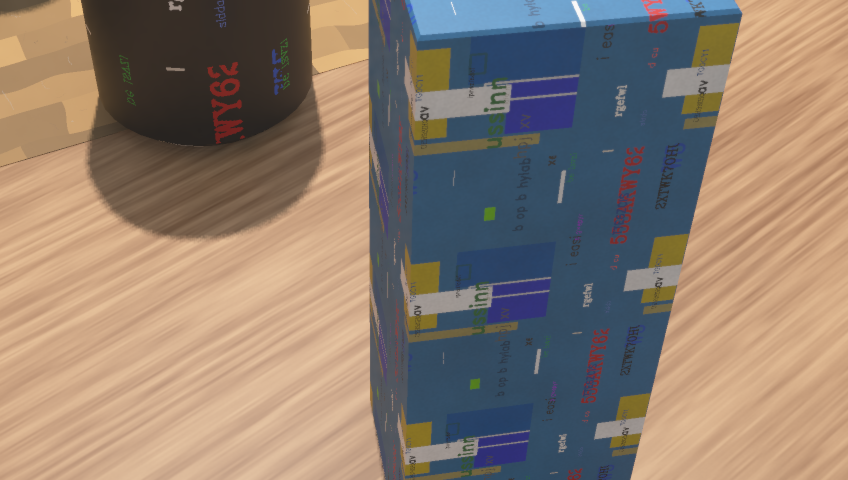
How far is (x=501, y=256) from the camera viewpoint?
29.5cm

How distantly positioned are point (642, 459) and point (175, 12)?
0.749 feet

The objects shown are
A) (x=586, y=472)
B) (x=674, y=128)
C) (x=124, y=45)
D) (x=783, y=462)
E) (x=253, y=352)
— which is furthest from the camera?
(x=124, y=45)

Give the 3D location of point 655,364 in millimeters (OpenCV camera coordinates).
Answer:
(60, 33, 335)

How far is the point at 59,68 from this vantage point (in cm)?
55.2

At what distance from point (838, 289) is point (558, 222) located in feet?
0.72

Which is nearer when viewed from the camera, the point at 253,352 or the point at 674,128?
the point at 674,128

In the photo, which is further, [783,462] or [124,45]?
[124,45]

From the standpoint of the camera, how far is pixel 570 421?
1.134 feet

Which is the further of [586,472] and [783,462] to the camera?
[783,462]

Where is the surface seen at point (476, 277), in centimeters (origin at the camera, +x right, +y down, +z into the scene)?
(1.2, 0.9, 29.9)

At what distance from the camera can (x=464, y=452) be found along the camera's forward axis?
13.65 inches

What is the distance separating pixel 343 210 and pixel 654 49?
0.25 meters

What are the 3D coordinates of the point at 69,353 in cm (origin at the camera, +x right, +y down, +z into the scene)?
(-12.2, 3.9, 43.9)

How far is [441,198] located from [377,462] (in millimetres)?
155

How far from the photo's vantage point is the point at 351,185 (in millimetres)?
504

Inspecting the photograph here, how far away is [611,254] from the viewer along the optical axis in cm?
30.1

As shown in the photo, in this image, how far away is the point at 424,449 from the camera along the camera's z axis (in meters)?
0.34

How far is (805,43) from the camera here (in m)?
0.58

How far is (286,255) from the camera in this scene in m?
0.48

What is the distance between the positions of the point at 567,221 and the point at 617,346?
0.05m

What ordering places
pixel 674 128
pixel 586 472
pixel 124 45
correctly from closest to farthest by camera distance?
pixel 674 128
pixel 586 472
pixel 124 45

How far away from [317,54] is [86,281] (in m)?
0.16
